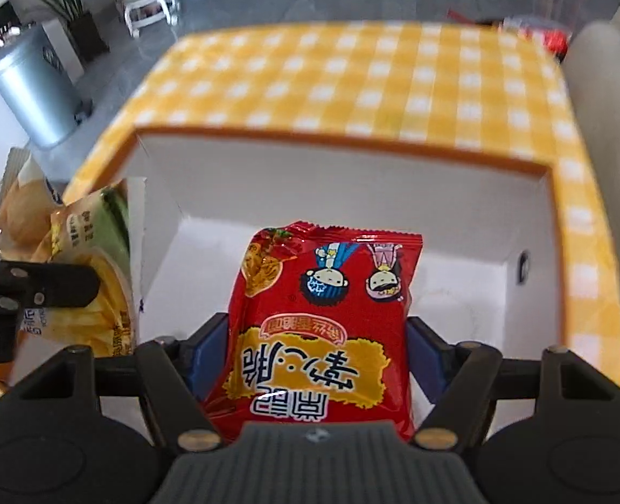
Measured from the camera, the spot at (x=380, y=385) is 121 mm away.
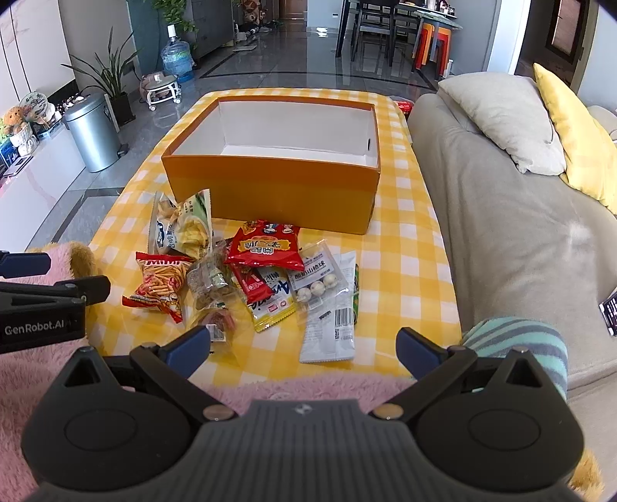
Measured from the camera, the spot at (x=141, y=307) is 301 mm away.
